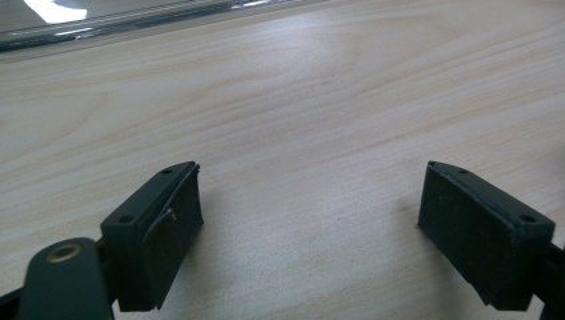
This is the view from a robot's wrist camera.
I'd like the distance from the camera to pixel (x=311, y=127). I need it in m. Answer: I'd estimate 0.123 meters.
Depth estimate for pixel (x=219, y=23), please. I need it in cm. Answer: 15.3 centimeters or so.
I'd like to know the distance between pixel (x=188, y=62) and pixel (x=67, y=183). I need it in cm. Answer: My estimate is 7.4 centimeters.
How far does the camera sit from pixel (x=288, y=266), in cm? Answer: It's 9.6 centimeters away.
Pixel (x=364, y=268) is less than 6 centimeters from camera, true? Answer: no
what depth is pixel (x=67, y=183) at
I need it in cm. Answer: Around 10.9 centimeters.
